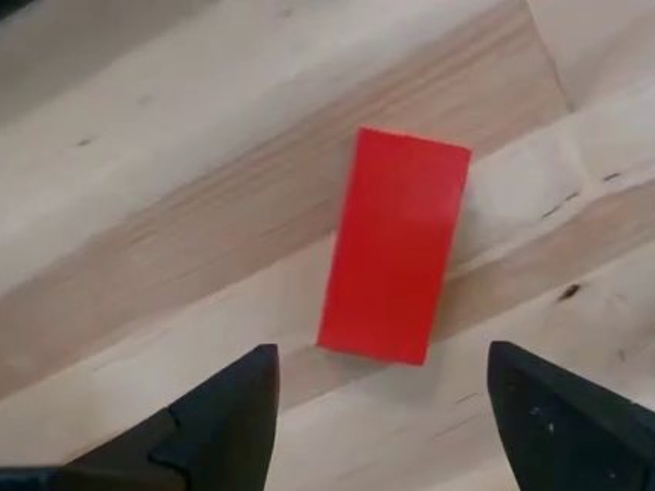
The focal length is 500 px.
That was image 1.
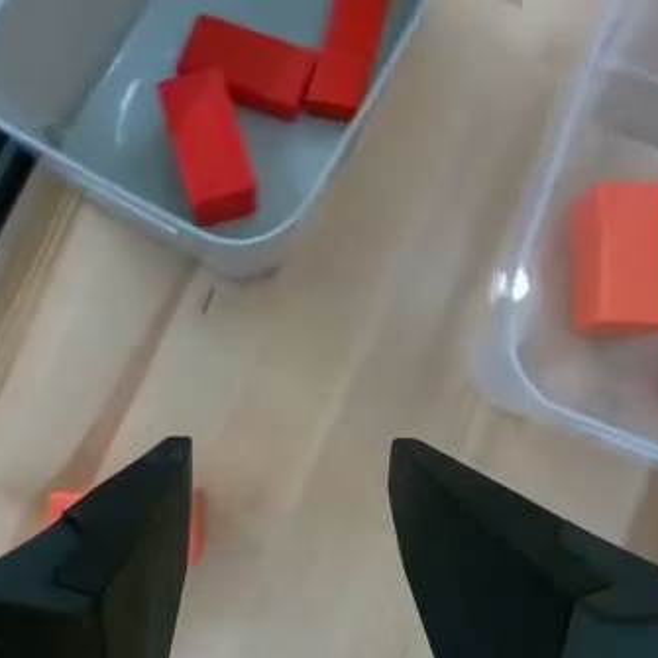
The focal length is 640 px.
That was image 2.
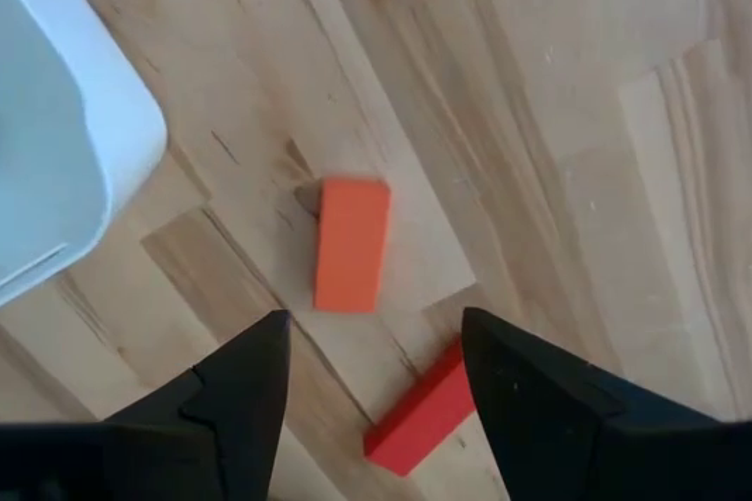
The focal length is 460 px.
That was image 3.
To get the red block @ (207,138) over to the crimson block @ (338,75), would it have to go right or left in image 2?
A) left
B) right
B) right
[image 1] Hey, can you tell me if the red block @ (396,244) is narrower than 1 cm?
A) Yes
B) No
B) No
